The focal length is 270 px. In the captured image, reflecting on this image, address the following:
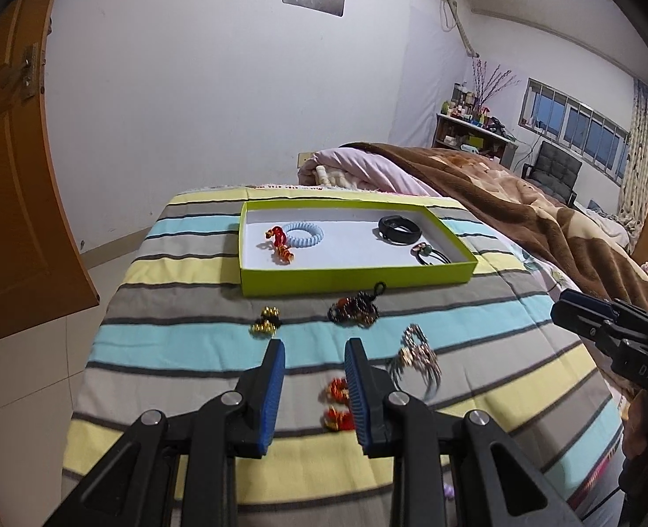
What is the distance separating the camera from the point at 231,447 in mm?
59

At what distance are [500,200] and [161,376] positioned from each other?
87.2cm

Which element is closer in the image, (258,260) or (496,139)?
(258,260)

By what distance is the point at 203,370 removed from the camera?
0.595ft

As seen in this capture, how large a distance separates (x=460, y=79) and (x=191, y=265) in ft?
9.591

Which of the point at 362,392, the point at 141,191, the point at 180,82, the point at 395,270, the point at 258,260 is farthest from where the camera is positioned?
the point at 141,191

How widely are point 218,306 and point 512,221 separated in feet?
2.622

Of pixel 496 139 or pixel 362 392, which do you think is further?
pixel 496 139

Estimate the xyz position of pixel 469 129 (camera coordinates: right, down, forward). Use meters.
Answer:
(1.358, -1.257, 2.045)

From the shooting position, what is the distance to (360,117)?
1.568 metres

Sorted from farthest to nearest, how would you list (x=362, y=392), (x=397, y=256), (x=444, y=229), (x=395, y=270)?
(x=444, y=229) → (x=397, y=256) → (x=395, y=270) → (x=362, y=392)

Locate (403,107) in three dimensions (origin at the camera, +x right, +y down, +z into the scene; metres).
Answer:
(0.611, -1.184, 1.745)

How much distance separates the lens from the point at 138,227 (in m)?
1.061

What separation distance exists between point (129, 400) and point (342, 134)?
1.701m

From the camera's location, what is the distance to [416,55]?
1.517 meters

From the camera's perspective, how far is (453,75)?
1.884m

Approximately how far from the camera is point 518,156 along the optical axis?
1903mm

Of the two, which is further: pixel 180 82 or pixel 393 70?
pixel 393 70

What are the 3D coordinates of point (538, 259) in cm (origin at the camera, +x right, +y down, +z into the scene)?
(51.2, -1.6, 49.6)

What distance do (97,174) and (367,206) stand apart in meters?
1.147

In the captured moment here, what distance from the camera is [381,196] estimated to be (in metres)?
0.493

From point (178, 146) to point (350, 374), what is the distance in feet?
4.109

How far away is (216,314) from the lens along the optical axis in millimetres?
226
